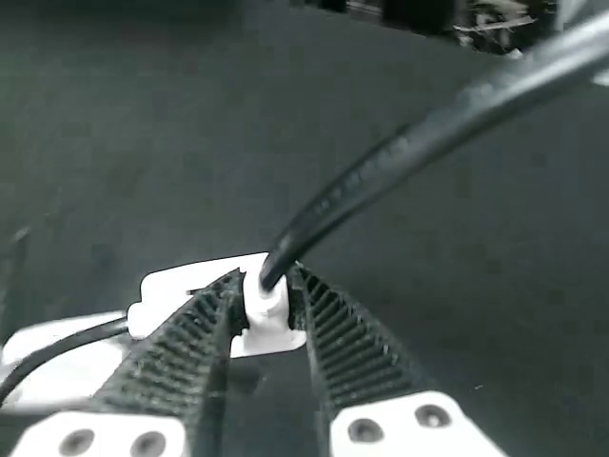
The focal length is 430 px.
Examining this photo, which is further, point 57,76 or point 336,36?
point 336,36

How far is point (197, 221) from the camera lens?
0.748 feet

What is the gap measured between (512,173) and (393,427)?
0.223 meters

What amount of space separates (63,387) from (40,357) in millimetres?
24

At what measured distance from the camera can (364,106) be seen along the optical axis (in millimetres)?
271

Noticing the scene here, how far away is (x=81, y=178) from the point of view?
233mm

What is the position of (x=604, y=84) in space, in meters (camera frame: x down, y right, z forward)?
(-0.094, 0.210, 0.296)

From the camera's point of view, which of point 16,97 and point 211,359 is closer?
point 211,359

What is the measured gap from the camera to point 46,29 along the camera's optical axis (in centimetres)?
27.6

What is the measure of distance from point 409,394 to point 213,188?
17.5cm

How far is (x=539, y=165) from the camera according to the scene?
0.860 ft

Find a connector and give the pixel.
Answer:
(258, 308)

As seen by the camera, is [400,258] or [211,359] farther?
[400,258]

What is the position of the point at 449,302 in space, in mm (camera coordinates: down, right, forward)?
(41, 76, 220)

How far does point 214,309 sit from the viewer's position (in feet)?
0.357

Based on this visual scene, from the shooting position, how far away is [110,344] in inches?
7.13

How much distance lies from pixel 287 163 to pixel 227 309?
15.0 centimetres

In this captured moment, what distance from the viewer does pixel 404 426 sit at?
0.248ft
